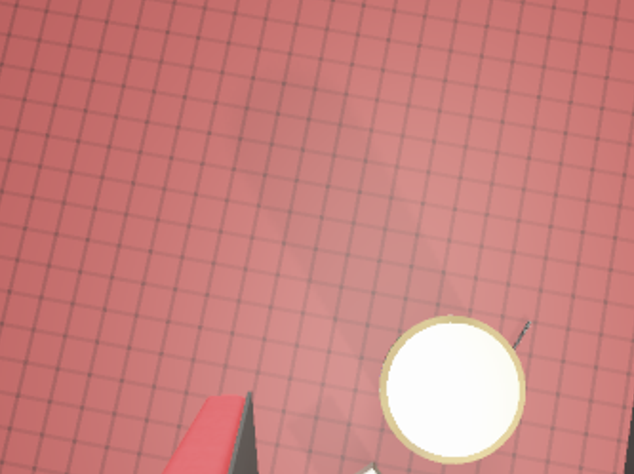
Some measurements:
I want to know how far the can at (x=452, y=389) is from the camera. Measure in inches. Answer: I'd say 15.8 inches.
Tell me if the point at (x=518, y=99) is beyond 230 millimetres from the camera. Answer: yes
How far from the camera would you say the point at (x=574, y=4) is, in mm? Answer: Looks like 536 millimetres.
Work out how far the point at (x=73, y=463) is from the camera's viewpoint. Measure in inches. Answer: Somewhere near 20.6 inches.
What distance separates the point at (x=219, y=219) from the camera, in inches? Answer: Around 21.1 inches.
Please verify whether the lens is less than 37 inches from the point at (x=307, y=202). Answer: yes
